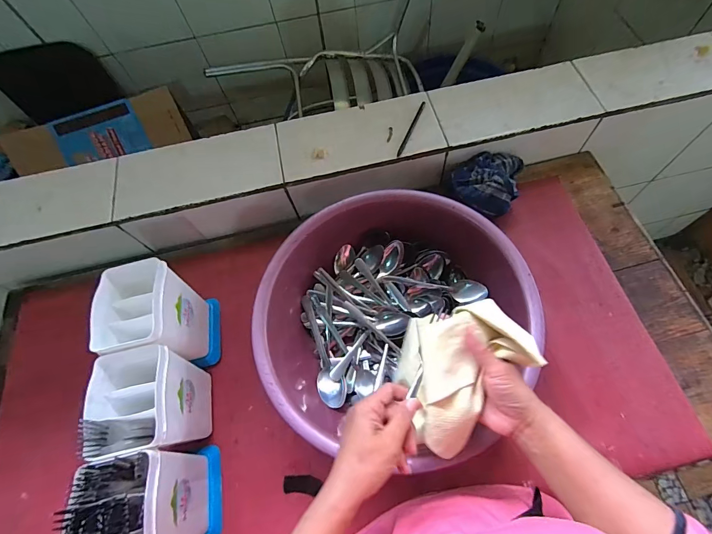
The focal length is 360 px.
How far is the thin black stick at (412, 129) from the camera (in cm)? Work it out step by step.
Opposite edges: (425, 101), (397, 157)
Real size across the line of sight ≈ 11.6 cm
Size in pixels = √((425 - 397)² + (157 - 101)²) = 63 px
Distance = focal length × real size / size in pixels = 360 × 11.6 / 63 = 66.3 cm
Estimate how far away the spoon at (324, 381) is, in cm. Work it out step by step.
Opposite edges: (301, 301), (343, 405)
Real size across the line of sight ≈ 17.9 cm
Size in pixels = √((343 - 301)² + (405 - 301)²) = 112 px
Distance = focal length × real size / size in pixels = 360 × 17.9 / 112 = 57.5 cm
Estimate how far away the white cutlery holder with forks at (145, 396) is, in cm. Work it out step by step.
Opposite edges: (83, 403), (211, 402)
Real size across the line of sight ≈ 18.3 cm
Size in pixels = √((211 - 83)² + (403 - 402)²) = 128 px
Distance = focal length × real size / size in pixels = 360 × 18.3 / 128 = 51.5 cm
